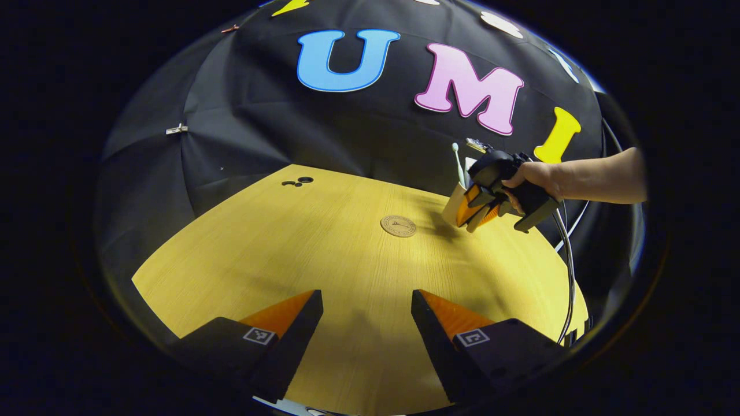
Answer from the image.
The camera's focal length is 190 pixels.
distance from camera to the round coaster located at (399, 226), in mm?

450

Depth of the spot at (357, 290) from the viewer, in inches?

10.4

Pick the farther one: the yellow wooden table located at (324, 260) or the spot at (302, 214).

spot at (302, 214)

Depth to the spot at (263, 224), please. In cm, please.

35.7

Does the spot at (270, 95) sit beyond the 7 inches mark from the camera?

Yes

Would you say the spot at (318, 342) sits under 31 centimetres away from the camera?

Yes

